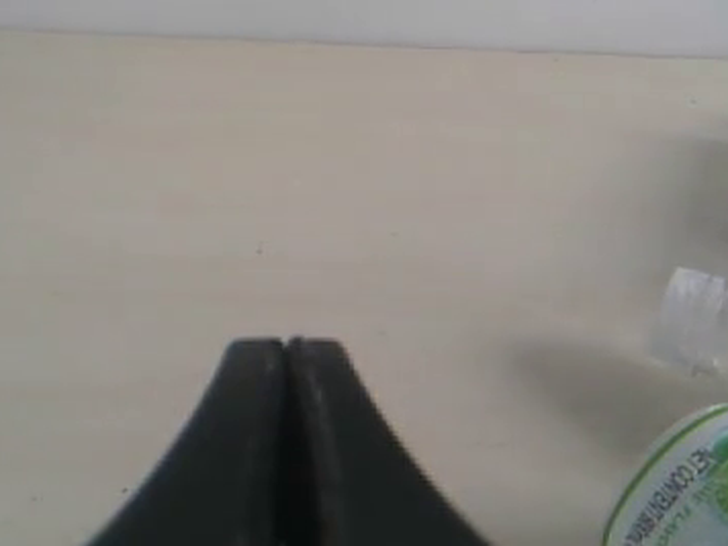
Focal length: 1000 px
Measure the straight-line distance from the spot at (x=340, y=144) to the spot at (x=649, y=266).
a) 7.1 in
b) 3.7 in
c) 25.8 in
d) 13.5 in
a
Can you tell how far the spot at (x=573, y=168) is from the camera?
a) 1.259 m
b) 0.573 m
b
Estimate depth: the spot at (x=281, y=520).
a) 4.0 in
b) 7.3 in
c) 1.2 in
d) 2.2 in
a
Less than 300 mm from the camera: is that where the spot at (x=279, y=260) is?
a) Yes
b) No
b
